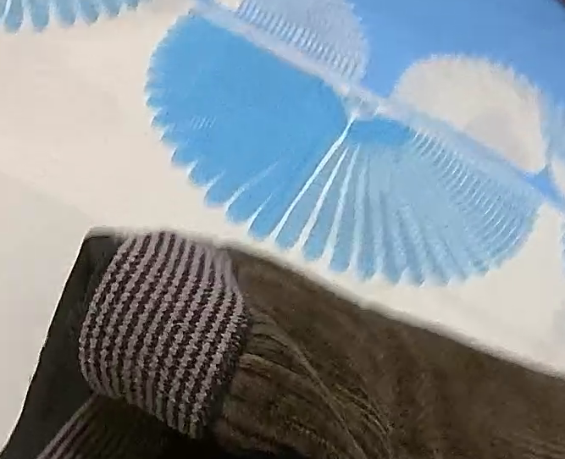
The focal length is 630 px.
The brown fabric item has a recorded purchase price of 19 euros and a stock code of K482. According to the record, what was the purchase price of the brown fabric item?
19 euros

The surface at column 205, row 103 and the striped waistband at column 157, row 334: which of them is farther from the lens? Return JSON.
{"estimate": "surface at column 205, row 103"}

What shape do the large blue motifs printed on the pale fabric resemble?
The large blue motifs resemble open, pleated fans.

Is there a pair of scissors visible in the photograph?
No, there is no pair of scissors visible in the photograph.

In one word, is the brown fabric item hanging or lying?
Lying

